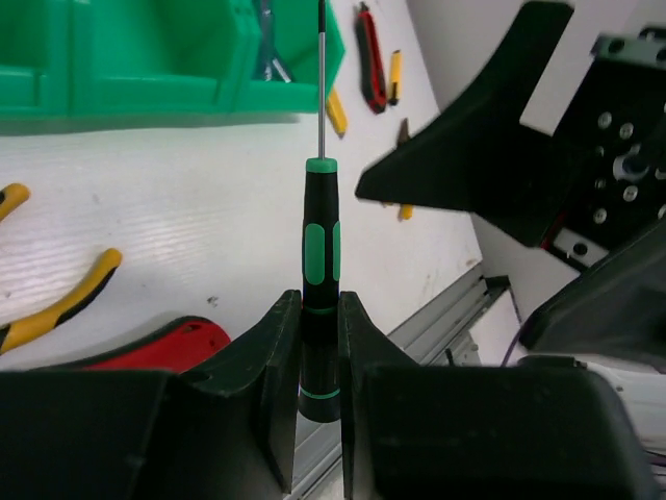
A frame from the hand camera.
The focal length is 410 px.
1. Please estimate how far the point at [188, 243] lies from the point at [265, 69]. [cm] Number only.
17.8
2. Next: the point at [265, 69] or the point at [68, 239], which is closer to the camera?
point at [68, 239]
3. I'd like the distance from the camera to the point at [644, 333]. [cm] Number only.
11.6
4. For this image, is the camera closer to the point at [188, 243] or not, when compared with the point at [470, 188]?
No.
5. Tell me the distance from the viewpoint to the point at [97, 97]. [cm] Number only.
24.5
